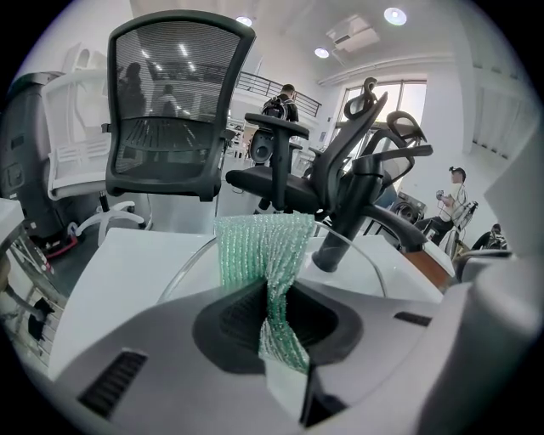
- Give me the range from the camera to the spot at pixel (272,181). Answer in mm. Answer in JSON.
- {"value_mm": 494}
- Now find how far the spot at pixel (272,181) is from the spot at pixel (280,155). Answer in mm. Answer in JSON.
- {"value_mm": 104}
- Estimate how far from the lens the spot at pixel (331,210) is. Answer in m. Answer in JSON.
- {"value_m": 0.581}
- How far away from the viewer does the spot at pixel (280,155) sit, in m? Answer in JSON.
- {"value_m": 0.439}
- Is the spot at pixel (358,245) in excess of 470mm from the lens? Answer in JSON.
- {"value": false}
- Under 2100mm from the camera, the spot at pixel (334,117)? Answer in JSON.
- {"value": false}
